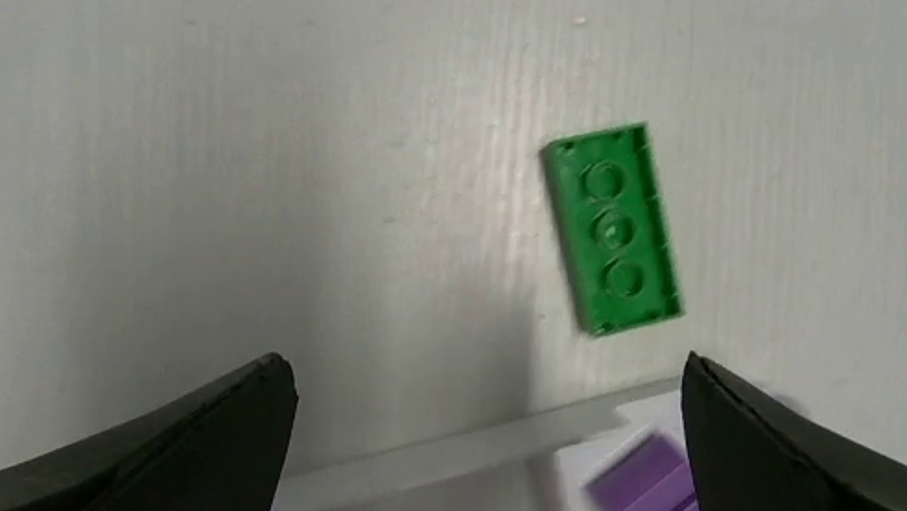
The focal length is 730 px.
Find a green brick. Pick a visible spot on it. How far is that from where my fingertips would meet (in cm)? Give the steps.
Where the fingertips would meet: pixel (486, 373), depth ≈ 14.9 cm
Green brick: pixel (600, 172), depth ≈ 23.3 cm
Forward = object depth - fingertip depth = 23.3 - 14.9 = 8.4 cm
Right of the fingertips ≈ 3.3 cm
Down from the fingertips ≈ -5.5 cm
Distance = √(forward² + right² + down²) = √(8.4² + 3.3² + (-5.5)²) = 10.6 cm
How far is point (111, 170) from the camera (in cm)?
21.5
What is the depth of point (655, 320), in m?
0.232
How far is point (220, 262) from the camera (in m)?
0.221
